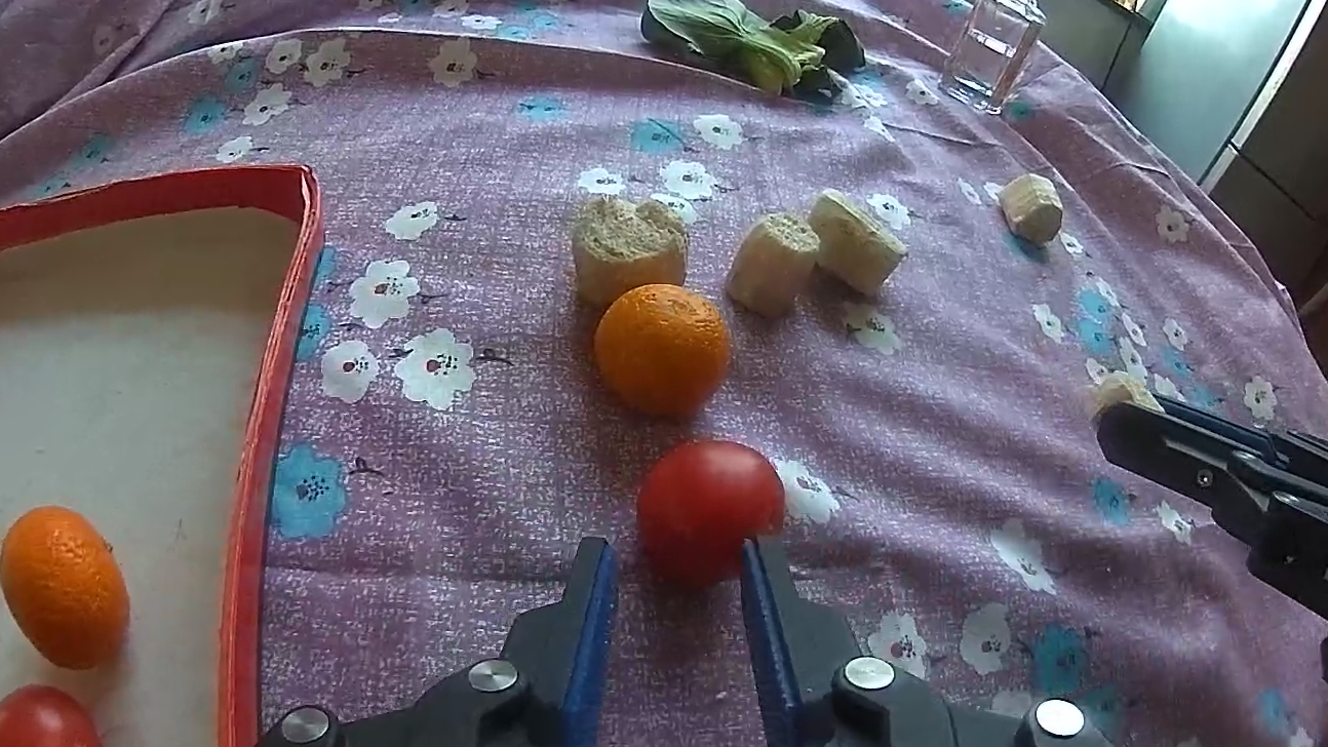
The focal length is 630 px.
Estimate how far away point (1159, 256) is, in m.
0.311
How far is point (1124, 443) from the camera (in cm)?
15.1
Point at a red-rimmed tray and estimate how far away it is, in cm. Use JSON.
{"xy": [261, 413], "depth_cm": 11.4}
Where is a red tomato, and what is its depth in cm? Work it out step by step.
Location: (707, 512)
Endpoints: (636, 514), (784, 514)
Span in the image = 784 − 636 = 148 px
Physical span ≈ 3.2 cm
Depth = focal length × physical span / span in the image = 630 × 3.2 / 148 = 13.6 cm
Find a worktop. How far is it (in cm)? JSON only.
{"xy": [484, 124], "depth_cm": 23.8}
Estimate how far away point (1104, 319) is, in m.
0.257
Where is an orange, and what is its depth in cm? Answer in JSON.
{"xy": [663, 348], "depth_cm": 15.5}
